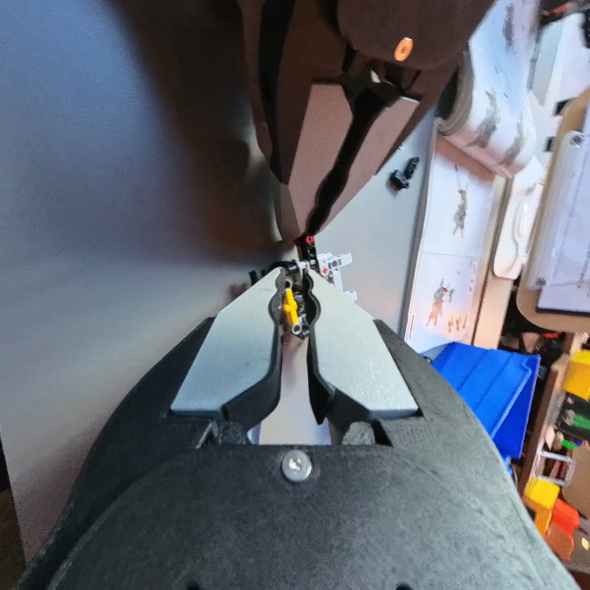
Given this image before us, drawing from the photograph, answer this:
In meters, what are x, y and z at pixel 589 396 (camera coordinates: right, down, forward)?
(1.677, 0.576, 1.408)

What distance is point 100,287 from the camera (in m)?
0.12

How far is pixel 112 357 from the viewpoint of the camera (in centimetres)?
13.3

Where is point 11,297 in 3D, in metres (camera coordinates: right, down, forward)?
(-0.122, 0.001, 0.107)

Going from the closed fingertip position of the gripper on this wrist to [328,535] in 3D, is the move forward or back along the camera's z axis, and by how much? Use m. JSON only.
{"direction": "back", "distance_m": 0.112}

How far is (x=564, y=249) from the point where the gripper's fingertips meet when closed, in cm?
44.7

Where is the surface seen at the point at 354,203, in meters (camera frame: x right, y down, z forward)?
(0.052, -0.080, 0.217)

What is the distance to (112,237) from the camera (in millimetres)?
123

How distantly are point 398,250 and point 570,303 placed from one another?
0.33 m

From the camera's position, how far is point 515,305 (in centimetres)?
156.1

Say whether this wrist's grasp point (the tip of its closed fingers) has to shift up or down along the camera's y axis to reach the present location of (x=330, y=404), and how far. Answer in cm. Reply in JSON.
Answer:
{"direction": "down", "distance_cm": 4.5}

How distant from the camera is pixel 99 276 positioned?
123 millimetres

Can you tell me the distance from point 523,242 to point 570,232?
0.555 feet

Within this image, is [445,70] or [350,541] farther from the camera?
[445,70]

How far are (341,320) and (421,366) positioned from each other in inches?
1.20

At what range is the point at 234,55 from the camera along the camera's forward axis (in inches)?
5.48

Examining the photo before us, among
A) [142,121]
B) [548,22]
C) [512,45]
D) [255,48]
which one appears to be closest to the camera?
[255,48]

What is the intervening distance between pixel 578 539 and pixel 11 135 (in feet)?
19.36

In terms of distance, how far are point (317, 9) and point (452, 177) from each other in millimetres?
297

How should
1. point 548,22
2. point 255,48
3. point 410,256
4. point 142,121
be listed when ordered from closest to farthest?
1. point 255,48
2. point 142,121
3. point 410,256
4. point 548,22

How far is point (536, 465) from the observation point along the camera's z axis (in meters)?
1.34

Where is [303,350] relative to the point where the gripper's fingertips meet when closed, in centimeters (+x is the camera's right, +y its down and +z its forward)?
(0.7, 6.2, 6.2)

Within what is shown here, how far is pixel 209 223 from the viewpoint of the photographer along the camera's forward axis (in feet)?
0.49

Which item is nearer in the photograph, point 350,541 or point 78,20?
point 350,541

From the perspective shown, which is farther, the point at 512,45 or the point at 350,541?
the point at 512,45

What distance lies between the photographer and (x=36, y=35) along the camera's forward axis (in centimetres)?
9.7
